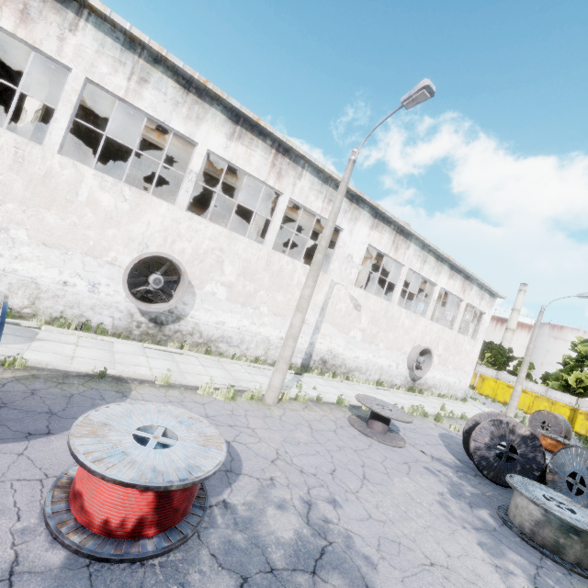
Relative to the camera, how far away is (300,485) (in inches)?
227

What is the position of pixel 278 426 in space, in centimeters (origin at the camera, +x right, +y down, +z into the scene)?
(-42, 365, 808)

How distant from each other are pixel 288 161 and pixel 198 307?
25.3 ft

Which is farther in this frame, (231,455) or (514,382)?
(514,382)

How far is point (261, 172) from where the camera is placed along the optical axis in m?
12.9

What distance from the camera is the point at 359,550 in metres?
4.61

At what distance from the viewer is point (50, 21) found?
875 centimetres

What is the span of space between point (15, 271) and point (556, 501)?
16.3 m

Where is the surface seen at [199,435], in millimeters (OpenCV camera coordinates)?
(-1488, 2228, 4645)

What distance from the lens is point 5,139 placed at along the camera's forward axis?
28.3ft

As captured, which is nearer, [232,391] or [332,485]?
[332,485]

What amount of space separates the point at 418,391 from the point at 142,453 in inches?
844

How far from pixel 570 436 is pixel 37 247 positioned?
2964 cm

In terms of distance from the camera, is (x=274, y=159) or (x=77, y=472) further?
(x=274, y=159)

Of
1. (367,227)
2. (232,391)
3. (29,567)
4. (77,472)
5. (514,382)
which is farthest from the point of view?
(514,382)

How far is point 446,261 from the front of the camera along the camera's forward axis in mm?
21406

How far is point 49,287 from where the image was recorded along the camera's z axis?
381 inches

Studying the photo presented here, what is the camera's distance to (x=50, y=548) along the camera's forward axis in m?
3.16

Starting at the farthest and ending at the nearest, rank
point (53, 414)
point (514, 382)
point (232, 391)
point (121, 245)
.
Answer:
point (514, 382) > point (121, 245) > point (232, 391) > point (53, 414)

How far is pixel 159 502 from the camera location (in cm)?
359

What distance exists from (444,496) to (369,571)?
4.15 metres

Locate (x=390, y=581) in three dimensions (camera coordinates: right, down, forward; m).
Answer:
(1.38, 4.13, 4.23)

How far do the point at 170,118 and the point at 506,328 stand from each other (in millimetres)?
81021
